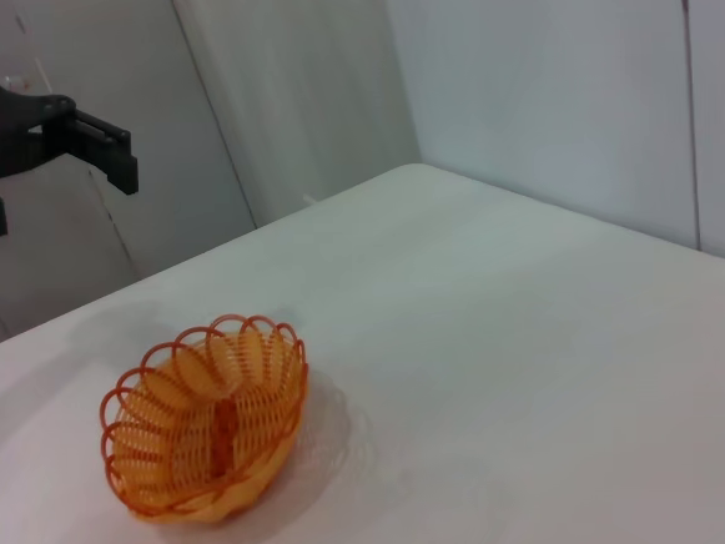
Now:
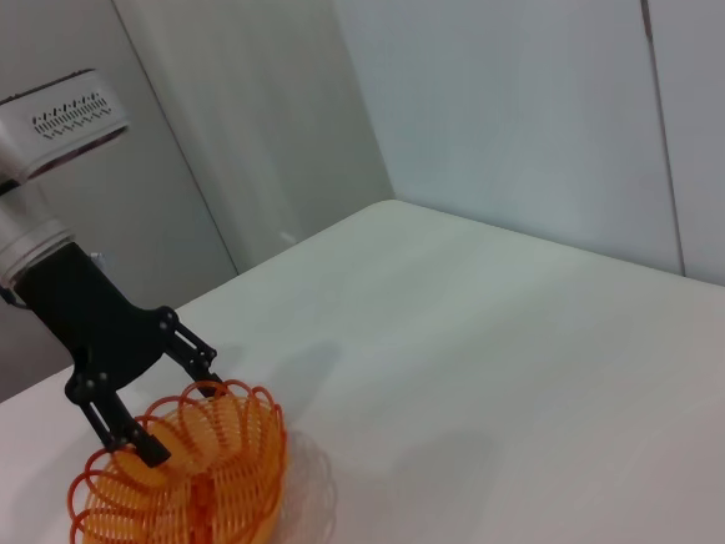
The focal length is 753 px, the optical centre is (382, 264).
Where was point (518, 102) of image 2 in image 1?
[551, 70]
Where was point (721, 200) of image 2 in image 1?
out of view
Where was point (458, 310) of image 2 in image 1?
[476, 269]
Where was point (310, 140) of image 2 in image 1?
[340, 101]
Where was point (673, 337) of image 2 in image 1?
[683, 306]
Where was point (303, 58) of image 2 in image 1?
[340, 17]
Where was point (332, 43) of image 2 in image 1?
[370, 3]
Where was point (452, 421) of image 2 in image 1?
[464, 369]
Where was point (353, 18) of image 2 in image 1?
out of view
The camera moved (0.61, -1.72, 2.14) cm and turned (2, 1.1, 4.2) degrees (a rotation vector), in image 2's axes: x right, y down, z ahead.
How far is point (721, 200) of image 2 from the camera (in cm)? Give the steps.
Match in image 1: out of view, so can't triangulate
Estimated depth ≈ 51.7 cm
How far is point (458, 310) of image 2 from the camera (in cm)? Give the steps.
Match in image 1: (476, 269)
Lens distortion: small
Corrected for the turn = (476, 269) rotated by (-2, -1.1, -4.2) degrees = (462, 289)
Shift in y = 289 - 310 = -21 px
Pixels from centre = 289 - 264 = 25 px
Depth = (focal length * move down - pixels from centre * move ahead) / shift = (753 * (-1.72) - 25 * 2.14) / (-21) = (-1295.16 - 53.5) / (-21) = -1348.66 / (-21) = 64.2 cm
